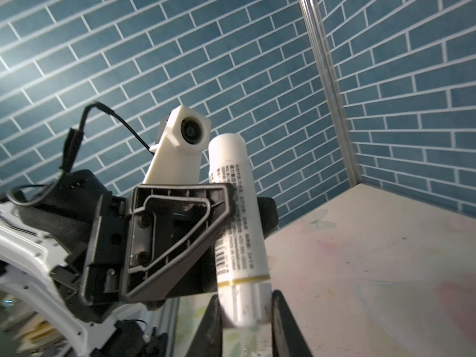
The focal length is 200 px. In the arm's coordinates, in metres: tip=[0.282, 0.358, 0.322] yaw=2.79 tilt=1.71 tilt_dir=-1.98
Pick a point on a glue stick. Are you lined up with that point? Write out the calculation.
Glue stick: at (238, 216)
Spot straight below the gripper: (242, 302)
Gap right in the image ≈ 0.011 m
Gap up in the image ≈ 0.014 m
Image right, in the arm's axes = (cos(yaw), sin(yaw)) = (cos(2.79), sin(2.79)) = (-0.939, 0.344)
Image up, in the arm's axes = (-sin(yaw), cos(yaw)) = (-0.344, -0.939)
Move = gap right · image right + gap up · image up = 0.011 · (-0.939, 0.344) + 0.014 · (-0.344, -0.939) = (-0.015, -0.009) m
Target = tip + move = (0.282, 0.358) + (-0.015, -0.009) = (0.267, 0.349) m
Length of the move = √((-0.015)² + (-0.009)²) = 0.017 m
Lined up (within 0.02 m)? 0.017 < 0.02, so yes
